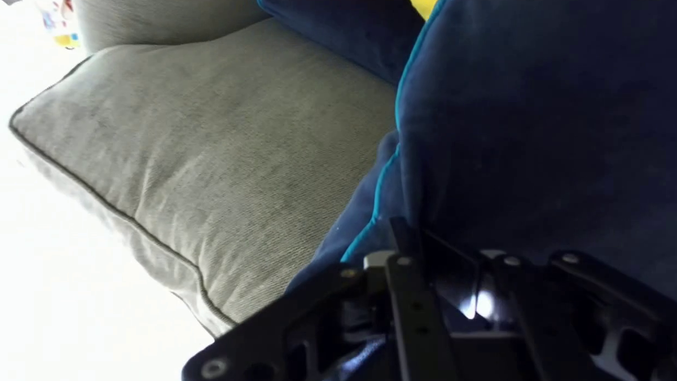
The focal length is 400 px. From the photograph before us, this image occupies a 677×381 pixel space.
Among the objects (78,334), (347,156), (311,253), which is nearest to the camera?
(311,253)

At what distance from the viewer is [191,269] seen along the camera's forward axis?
0.502 metres

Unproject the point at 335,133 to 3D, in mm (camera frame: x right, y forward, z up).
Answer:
(-4, 499, 71)

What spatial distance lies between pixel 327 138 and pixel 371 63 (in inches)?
5.23

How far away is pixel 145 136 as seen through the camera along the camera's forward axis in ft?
1.748

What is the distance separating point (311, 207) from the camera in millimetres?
453

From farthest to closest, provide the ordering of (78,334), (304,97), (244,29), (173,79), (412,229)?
1. (78,334)
2. (244,29)
3. (173,79)
4. (304,97)
5. (412,229)

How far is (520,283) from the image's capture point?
107mm

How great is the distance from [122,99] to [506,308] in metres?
0.596

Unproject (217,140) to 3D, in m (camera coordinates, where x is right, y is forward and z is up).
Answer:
(-0.153, 0.511, 0.064)

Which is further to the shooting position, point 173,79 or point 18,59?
point 18,59

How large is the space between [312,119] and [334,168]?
3.13 inches

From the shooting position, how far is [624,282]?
0.358 feet

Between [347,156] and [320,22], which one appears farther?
[320,22]

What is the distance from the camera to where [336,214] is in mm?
448

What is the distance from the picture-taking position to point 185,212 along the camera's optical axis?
1.627 ft

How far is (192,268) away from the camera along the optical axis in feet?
1.641

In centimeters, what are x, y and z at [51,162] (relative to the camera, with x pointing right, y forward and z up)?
(-39.7, 56.3, 3.9)

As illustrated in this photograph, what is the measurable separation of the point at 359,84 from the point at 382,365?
492 mm

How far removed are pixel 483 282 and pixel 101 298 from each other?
0.993m

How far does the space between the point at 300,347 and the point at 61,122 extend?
614mm

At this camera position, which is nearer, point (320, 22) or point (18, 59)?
point (320, 22)

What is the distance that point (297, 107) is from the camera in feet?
1.721
